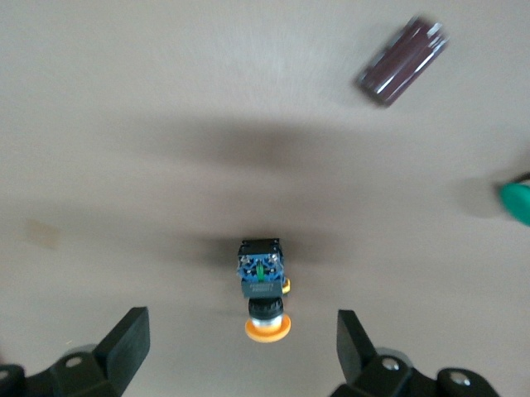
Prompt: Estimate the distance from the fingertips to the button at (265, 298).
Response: 100 millimeters

